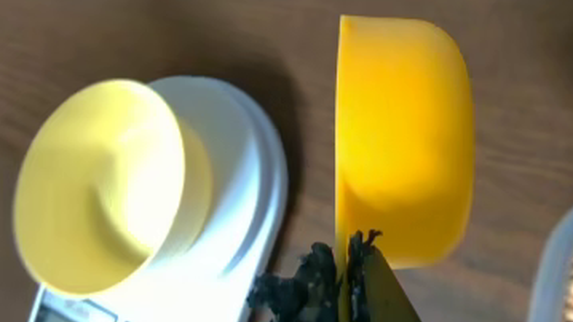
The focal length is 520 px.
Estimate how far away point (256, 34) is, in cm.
37.8
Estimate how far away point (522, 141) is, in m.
0.291
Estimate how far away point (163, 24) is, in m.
0.412
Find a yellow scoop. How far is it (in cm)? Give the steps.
Location: (404, 102)
Edges: (404, 19), (404, 267)
Size in the image = 267 - 19 = 248 px
True size ≈ 5.8 cm
Depth = focal length * true size / size in the image = 520 * 5.8 / 248 = 12.2 cm
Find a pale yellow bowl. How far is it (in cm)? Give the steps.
Location: (114, 184)
Edges: (14, 228), (199, 140)
Size in the image = sqrt((199 - 14)^2 + (228 - 140)^2) = 205 px
True size ≈ 11.7 cm
Depth = focal length * true size / size in the image = 520 * 11.7 / 205 = 29.7 cm
